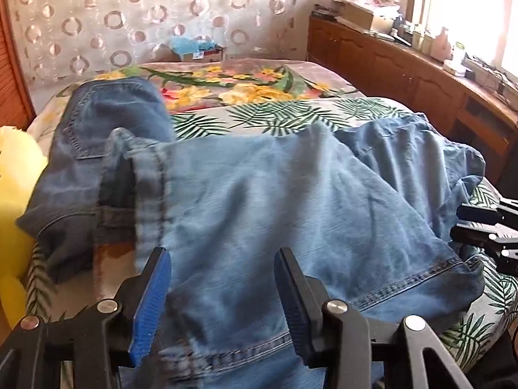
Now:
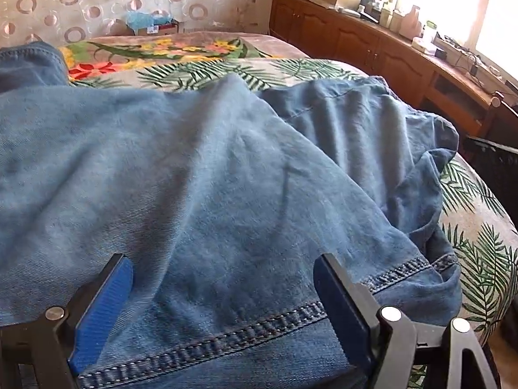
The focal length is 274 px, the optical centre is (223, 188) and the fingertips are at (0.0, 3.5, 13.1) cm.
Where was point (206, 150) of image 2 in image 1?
[318, 185]
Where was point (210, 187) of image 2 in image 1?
[326, 211]
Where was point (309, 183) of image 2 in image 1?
[386, 208]
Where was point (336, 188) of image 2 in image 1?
[401, 212]
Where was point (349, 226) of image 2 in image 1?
[411, 237]
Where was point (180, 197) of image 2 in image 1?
[314, 219]
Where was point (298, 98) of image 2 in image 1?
[363, 138]
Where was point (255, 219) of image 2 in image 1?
[358, 233]
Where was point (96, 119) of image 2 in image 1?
[245, 161]
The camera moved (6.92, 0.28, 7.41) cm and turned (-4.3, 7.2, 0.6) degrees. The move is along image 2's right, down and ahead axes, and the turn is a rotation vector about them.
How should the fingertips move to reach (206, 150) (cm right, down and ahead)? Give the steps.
Match in image 1: (318, 185)
Lens distortion: too large to triangulate
Depth by eye: about 17.3 cm
Right of the camera = (x - centre x) * depth / focal length = (206 - 223) * 17.3 / 274 = -1.1 cm
Down from the camera = (y - centre y) * depth / focal length = (150 - 188) * 17.3 / 274 = -2.4 cm
From the fingertips = (right, down, depth) - fingertips = (-1.1, -2.4, 17.3) - (0.0, 3.5, 13.1) = (-1.1, -5.9, 4.2) cm
Is that point where the fingertips would close? no
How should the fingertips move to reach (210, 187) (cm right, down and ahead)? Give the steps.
Match in image 1: (326, 211)
Lens distortion: too large to triangulate
Depth by eye: about 16.1 cm
Right of the camera = (x - centre x) * depth / focal length = (210 - 223) * 16.1 / 274 = -0.8 cm
Down from the camera = (y - centre y) * depth / focal length = (187 - 188) * 16.1 / 274 = -0.1 cm
From the fingertips = (right, down, depth) - fingertips = (-0.8, -0.1, 16.1) - (0.0, 3.5, 13.1) = (-0.8, -3.6, 3.0) cm
Is that point where the fingertips would close? no
